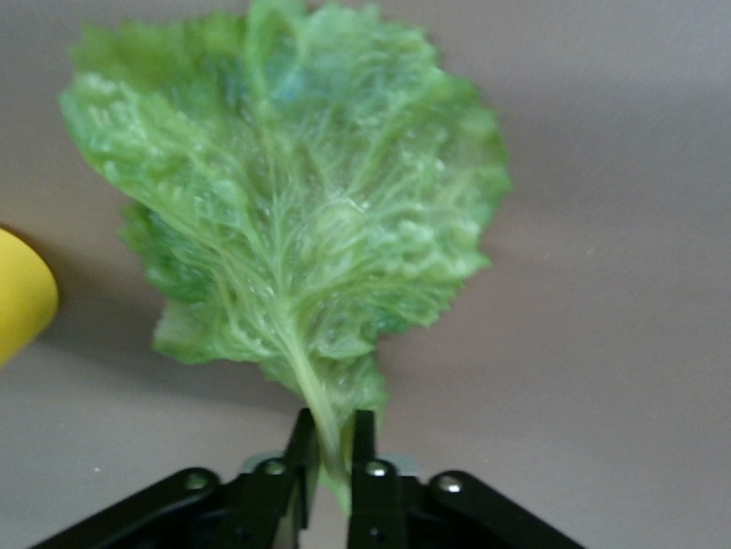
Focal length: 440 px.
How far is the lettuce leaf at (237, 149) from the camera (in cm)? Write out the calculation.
True span ≈ 12.9 cm
Endpoints: (83, 32), (444, 308)
Span in pixels = √((444 − 83)² + (308 − 32)²) = 454 px
Distance = focal length × true span / span in pixels = 440 × 12.9 / 454 = 12.5 cm
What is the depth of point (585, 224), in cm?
13.8
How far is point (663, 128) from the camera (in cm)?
12.4
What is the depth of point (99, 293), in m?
0.161
